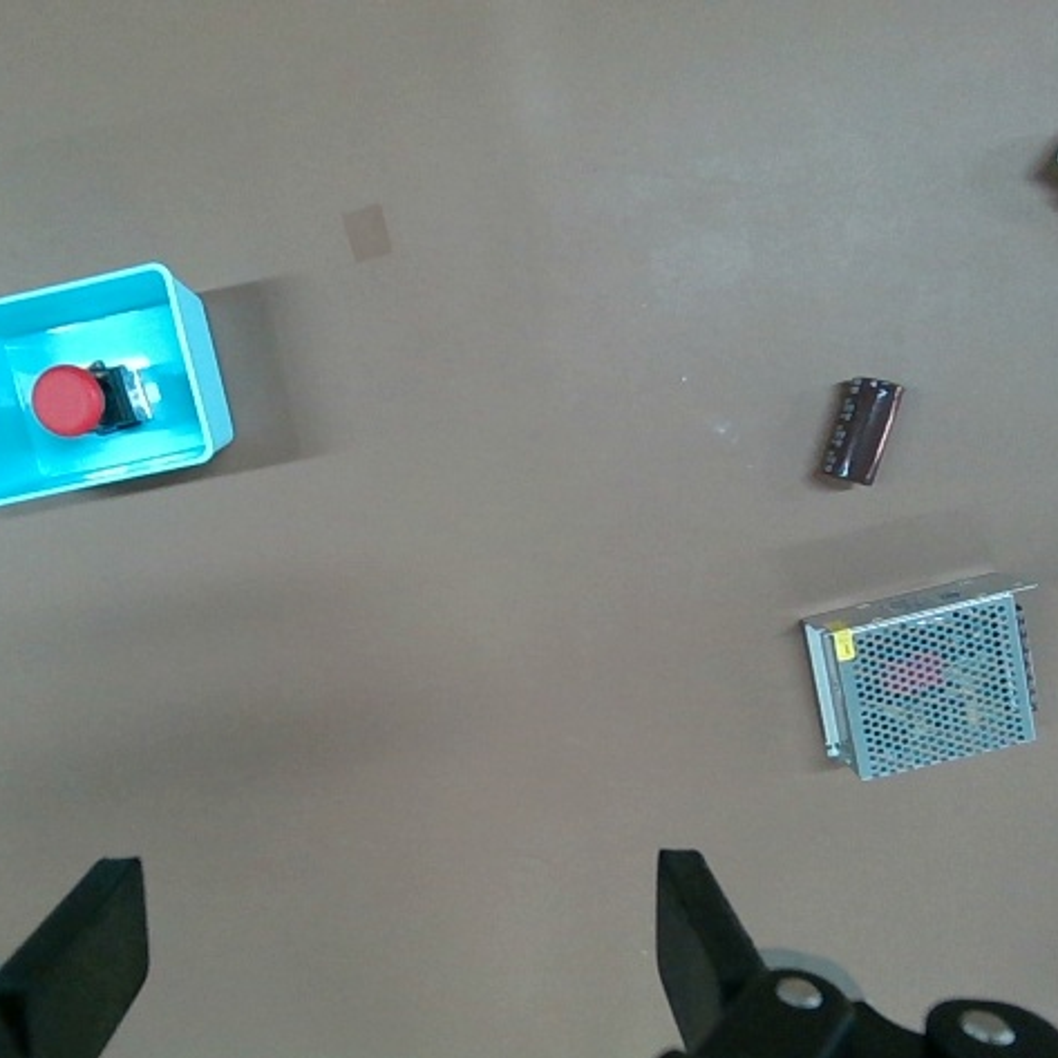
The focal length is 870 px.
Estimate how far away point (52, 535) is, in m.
0.556
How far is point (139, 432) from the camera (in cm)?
54.3
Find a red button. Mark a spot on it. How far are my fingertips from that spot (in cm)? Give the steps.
Where the fingertips would meet: pixel (406, 874), depth: about 16.4 cm
Red button: pixel (68, 401), depth: about 46.2 cm
Ahead = object depth - fingertip depth = 46.2 - 16.4 = 29.8 cm
Right of the fingertips: about -20.0 cm
Down from the fingertips: about -14.0 cm
Total distance = sqrt(ahead^2 + right^2 + down^2) = sqrt(29.8^2 + (-20.0)^2 + (-14.0)^2) = 38.5 cm
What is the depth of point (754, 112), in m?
0.503
